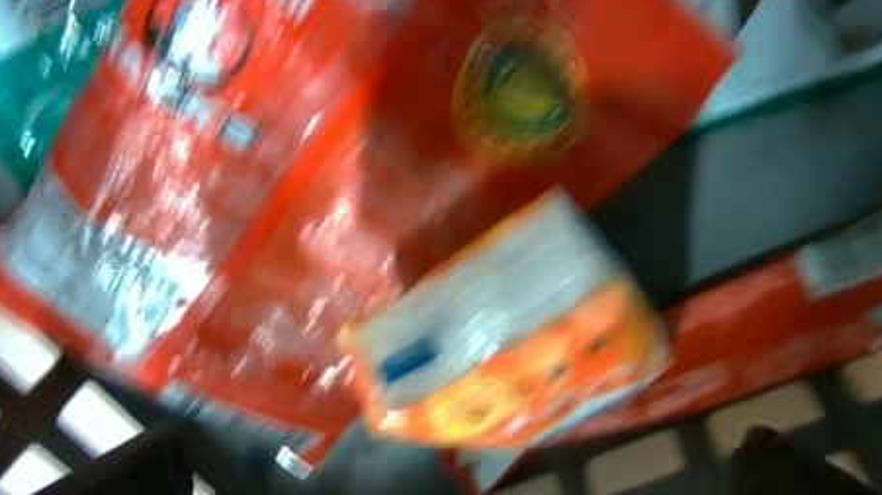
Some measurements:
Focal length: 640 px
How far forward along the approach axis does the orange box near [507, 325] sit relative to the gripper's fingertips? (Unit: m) 0.021 m
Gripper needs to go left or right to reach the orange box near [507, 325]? Right
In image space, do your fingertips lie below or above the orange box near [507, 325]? Below
